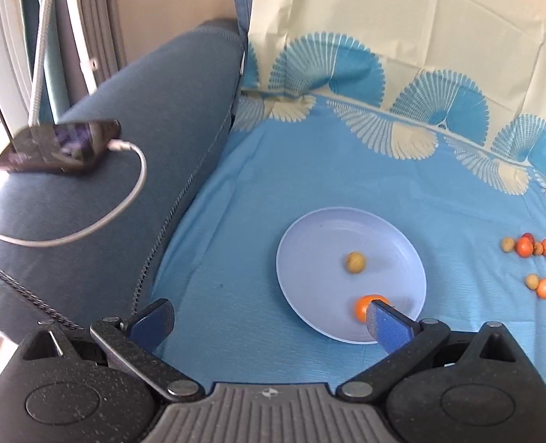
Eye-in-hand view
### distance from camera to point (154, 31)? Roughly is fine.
Approximately 74cm.

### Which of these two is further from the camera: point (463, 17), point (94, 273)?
Point (463, 17).

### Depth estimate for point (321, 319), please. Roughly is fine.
Approximately 32cm.

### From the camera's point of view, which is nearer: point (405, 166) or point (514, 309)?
Point (514, 309).

